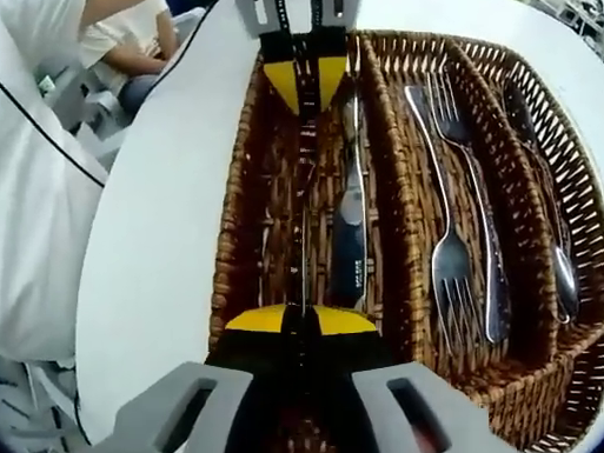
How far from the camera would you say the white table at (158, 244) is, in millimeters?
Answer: I'd estimate 173 mm.
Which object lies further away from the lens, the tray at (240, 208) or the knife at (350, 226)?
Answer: It would be the knife.
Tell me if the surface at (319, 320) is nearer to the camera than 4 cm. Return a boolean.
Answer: False
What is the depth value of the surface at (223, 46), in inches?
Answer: It's roughly 11 in from the lens.
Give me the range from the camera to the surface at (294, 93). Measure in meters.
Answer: I'd estimate 0.16 m.
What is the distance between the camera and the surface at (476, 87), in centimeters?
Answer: Somewhere near 13 cm.
